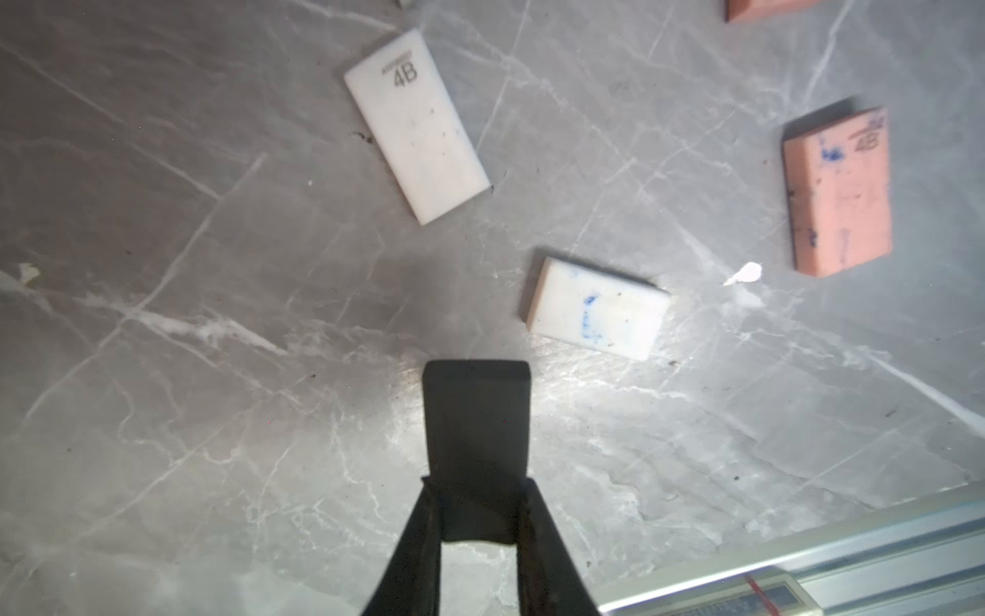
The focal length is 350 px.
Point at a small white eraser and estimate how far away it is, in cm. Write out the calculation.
Pixel: (395, 84)
Opposite edges: (380, 146), (454, 108)
Apparent size = √((454 - 380)² + (146 - 108)²) = 83 px
Real size ≈ 2.4 cm
Distance from the camera = focal length × real size / apparent size = 350 × 2.4 / 83 = 10.1 cm
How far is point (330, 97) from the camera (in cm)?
10.5
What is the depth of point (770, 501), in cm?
15.2
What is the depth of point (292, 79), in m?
0.104
